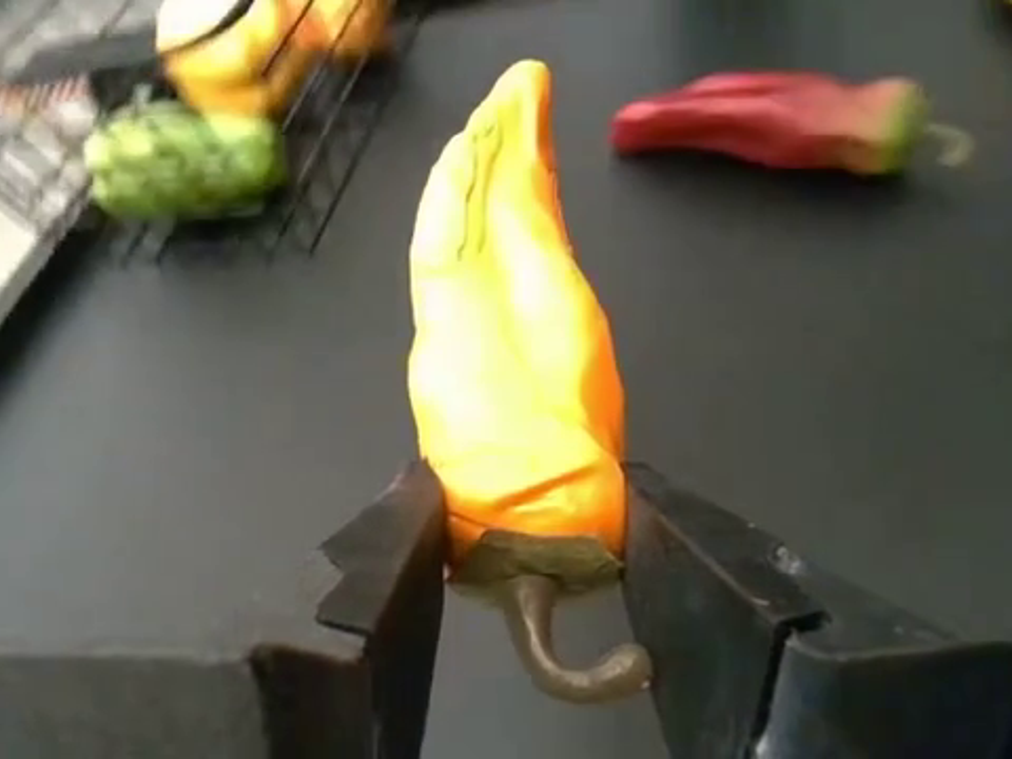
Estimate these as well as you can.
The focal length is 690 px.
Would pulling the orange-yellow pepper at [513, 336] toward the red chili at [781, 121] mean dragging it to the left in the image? no
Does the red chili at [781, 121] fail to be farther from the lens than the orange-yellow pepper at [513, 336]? no
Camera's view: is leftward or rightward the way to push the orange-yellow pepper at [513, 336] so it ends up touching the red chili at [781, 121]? rightward
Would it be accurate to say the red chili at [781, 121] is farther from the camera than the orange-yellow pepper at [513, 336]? yes
